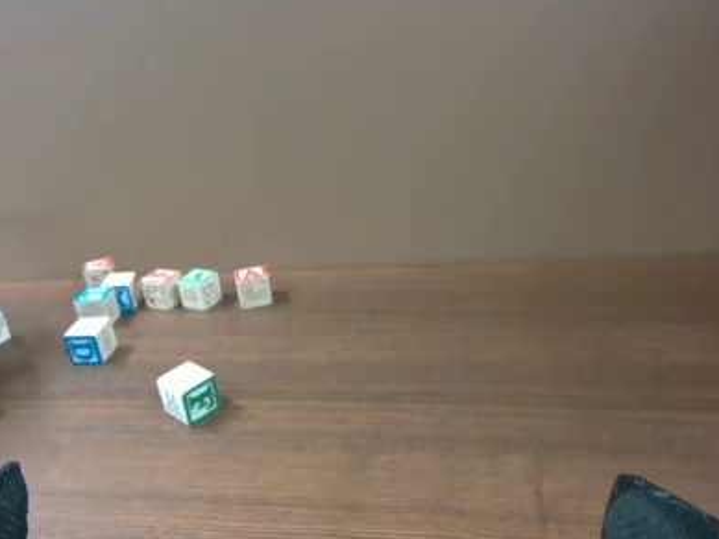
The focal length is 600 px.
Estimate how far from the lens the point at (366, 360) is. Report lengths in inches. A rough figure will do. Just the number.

19

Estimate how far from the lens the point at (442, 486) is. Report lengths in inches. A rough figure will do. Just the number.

14

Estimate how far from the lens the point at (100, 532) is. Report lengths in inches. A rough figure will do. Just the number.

13

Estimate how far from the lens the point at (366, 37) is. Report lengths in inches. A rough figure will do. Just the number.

22

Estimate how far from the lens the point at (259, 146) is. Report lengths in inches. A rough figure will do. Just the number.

24

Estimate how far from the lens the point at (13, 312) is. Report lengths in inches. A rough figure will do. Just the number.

24

